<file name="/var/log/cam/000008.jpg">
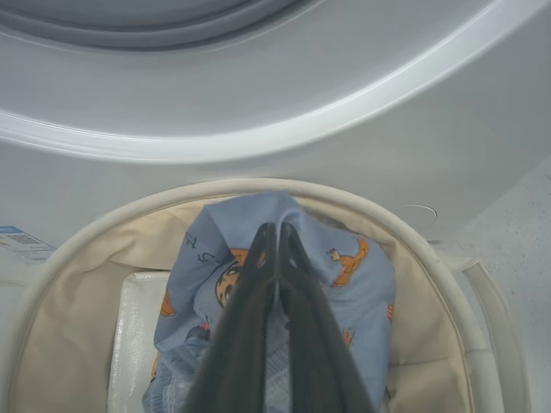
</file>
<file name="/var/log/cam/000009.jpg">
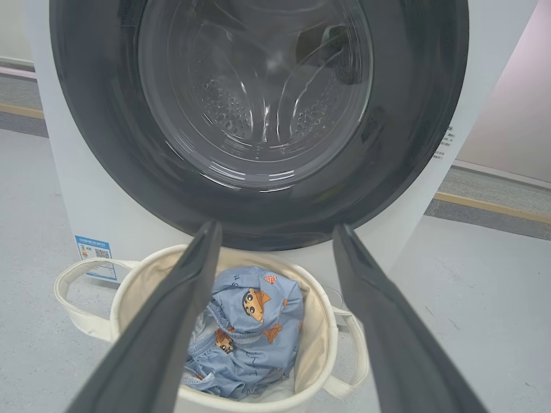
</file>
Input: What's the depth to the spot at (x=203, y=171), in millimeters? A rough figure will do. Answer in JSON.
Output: {"value_mm": 446}
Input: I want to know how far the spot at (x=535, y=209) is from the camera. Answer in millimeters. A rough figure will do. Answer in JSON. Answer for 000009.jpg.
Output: {"value_mm": 1112}
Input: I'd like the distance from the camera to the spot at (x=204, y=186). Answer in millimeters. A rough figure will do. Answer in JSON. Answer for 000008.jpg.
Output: {"value_mm": 238}
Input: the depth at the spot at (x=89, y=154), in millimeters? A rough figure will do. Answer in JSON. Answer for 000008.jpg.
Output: {"value_mm": 219}
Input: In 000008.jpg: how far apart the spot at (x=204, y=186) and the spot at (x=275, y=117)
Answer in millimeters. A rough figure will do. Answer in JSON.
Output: {"value_mm": 84}
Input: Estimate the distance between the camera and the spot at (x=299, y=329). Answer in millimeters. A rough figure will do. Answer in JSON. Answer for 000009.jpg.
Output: {"value_mm": 449}
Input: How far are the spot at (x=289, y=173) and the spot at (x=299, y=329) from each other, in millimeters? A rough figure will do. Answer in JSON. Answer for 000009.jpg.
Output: {"value_mm": 248}
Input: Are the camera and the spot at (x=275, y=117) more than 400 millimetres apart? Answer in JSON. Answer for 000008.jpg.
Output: {"value": false}
